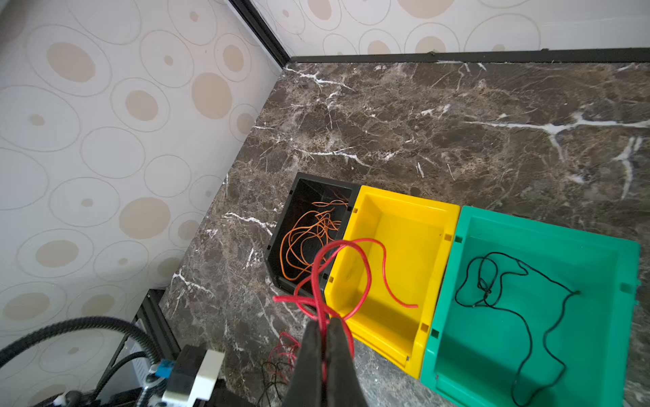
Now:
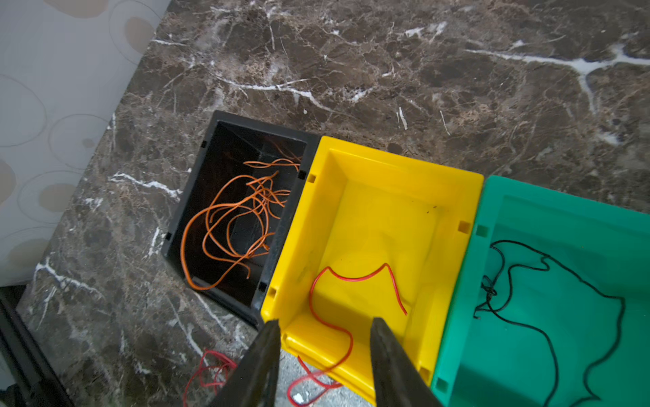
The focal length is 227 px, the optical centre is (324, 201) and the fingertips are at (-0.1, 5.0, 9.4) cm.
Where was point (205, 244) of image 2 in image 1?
[287, 254]
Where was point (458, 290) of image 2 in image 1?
[445, 277]
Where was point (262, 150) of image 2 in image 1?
[323, 194]
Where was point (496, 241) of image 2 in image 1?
[488, 253]
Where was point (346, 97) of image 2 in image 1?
[380, 157]
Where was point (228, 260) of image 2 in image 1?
[300, 267]
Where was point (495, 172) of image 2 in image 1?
[489, 205]
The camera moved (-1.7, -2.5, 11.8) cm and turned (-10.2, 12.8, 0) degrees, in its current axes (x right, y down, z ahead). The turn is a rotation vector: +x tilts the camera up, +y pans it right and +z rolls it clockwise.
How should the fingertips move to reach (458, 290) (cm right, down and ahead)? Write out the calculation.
Match in image 1: (445, 277)
Lens distortion: small
Corrected for the turn = (445, 277) rotated by (10.2, -12.8, 0) degrees = (383, 230)
Shift in x = 383 - 458 = -75 px
Pixels from centre = 383 - 324 = 59 px
Depth = (focal length * move right - pixels from centre * move ahead) / shift = (227 * (-1.7) - 59 * 11.8) / (-75) = (-385.9 - 696.2) / (-75) = -1082.1 / (-75) = 14.4 cm
Right of the camera: about 8.5 cm
Down from the camera: about 5.3 cm
Offset = (right, down, depth) - fingertips = (8.5, 5.3, 14.4) - (-0.1, 5.0, 9.4) = (8.6, 0.3, 5.0) cm
Is that point where the fingertips would close? no
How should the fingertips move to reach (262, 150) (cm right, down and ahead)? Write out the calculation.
Match in image 1: (323, 194)
Lens distortion: small
Corrected for the turn = (323, 194) rotated by (10.2, -12.8, 0) degrees = (271, 152)
Shift in x = 271 - 262 = 9 px, too small to triangulate
Depth: about 28.3 cm
Right of the camera: about -7.8 cm
Down from the camera: about -5.9 cm
Offset = (right, down, depth) - fingertips = (-7.8, -5.9, 28.3) - (-0.1, 5.0, 9.4) = (-7.7, -10.9, 18.9) cm
Is that point where the fingertips would close? no
